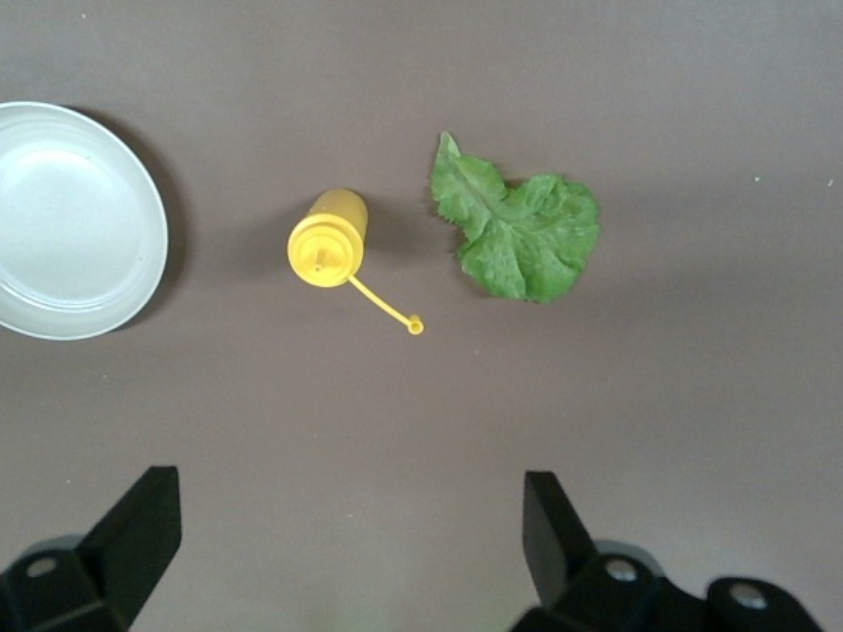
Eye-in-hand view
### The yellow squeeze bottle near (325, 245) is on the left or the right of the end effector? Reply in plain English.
For alignment with the yellow squeeze bottle near (325, 245), the direction of travel is left.

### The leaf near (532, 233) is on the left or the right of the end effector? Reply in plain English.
For alignment with the leaf near (532, 233), the direction of travel is right.

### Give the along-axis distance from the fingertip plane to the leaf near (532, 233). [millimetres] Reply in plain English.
The axial distance from the jaws to the leaf near (532, 233) is 344 millimetres.

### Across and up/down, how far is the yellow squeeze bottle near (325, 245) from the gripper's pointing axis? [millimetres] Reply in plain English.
The in-plane displacement from the gripper axis to the yellow squeeze bottle near (325, 245) amounts to 30 millimetres left and 52 millimetres up.

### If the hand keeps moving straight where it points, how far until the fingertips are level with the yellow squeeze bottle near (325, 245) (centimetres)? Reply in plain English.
Projected onto the approach axis, the distance from the fingertips to the yellow squeeze bottle near (325, 245) comes to 20 centimetres.

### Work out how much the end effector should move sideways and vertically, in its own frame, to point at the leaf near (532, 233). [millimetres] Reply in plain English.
The alignment correction needed for the leaf near (532, 233) in the end effector's frame is 131 millimetres right and 52 millimetres up.

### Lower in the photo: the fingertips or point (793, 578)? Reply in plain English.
Point (793, 578) is lower in the photo.

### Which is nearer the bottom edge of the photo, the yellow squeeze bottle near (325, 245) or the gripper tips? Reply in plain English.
The gripper tips are nearer the bottom of the photo than the yellow squeeze bottle near (325, 245).

